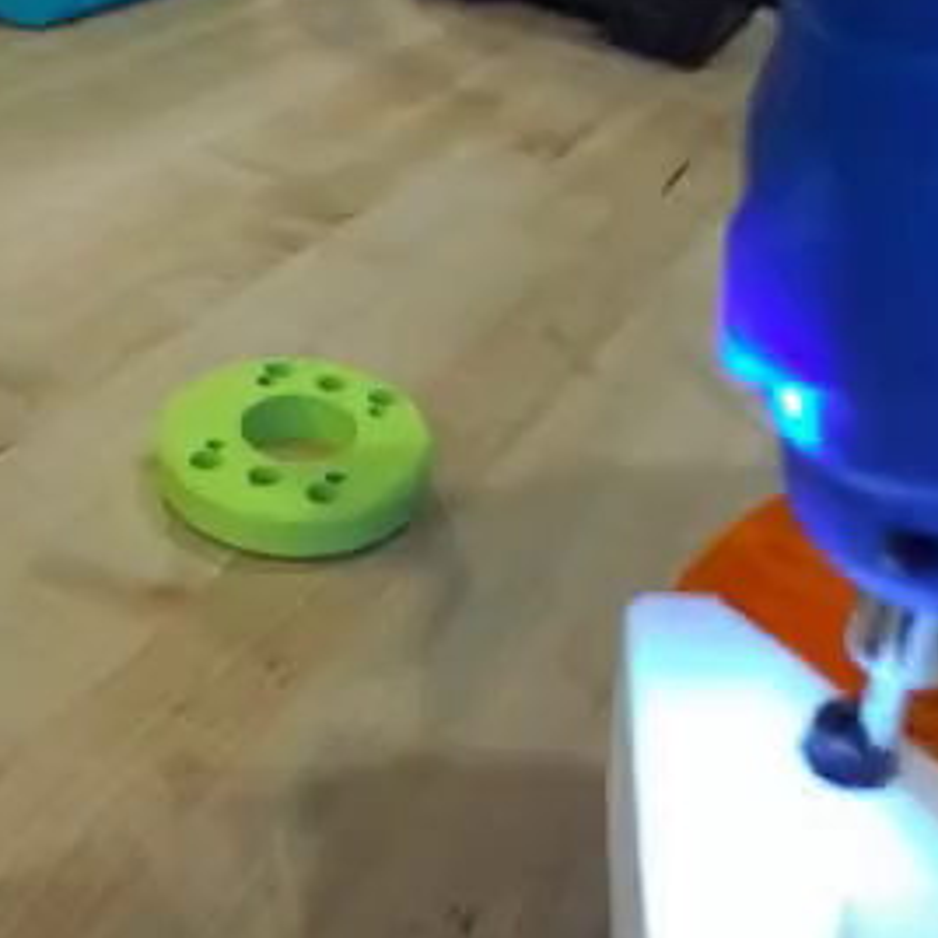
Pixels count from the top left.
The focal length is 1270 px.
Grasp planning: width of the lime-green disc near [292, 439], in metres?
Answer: 0.084 metres.
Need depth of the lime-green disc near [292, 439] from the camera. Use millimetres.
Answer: 436 millimetres.
